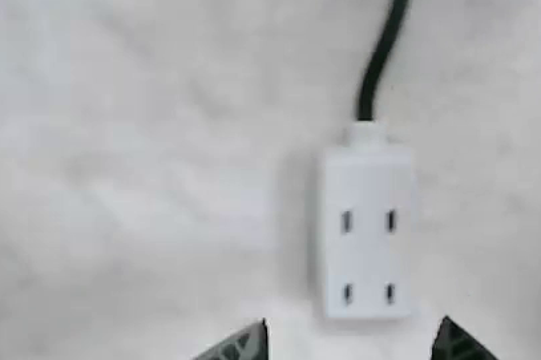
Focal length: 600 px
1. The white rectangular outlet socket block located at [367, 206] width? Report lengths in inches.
approx. 1 inch
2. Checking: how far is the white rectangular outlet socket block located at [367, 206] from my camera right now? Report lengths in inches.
approx. 7 inches
